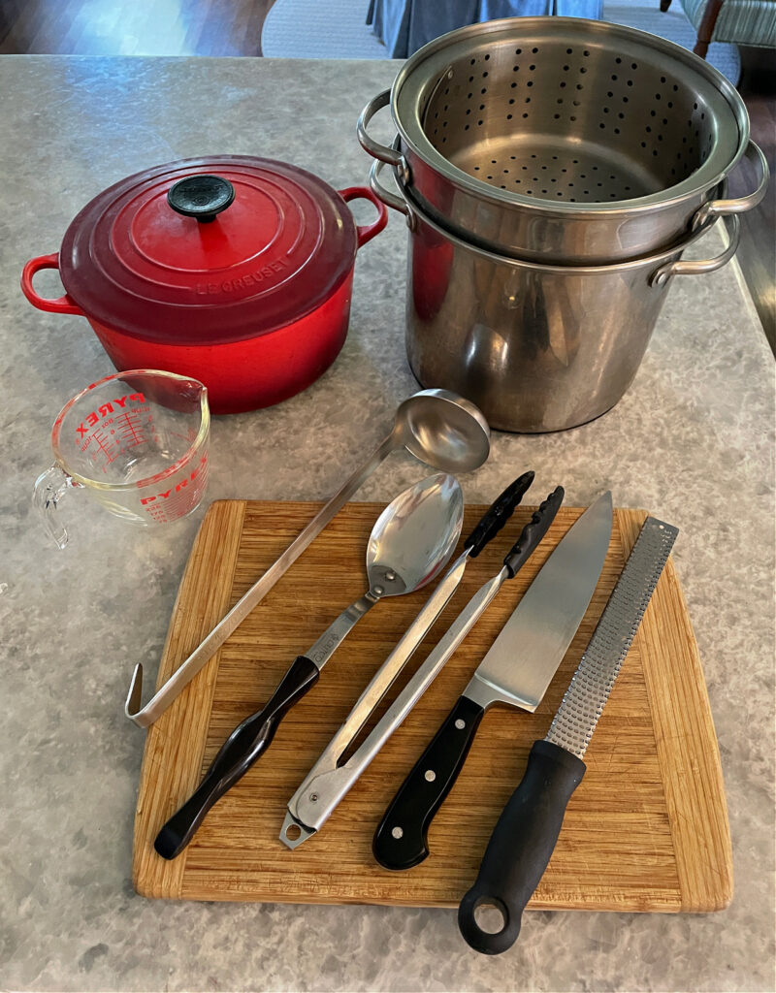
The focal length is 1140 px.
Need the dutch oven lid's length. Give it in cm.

23.2 centimetres

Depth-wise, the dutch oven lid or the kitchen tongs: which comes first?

the kitchen tongs

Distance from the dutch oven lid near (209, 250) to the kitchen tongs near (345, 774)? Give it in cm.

41.3 centimetres

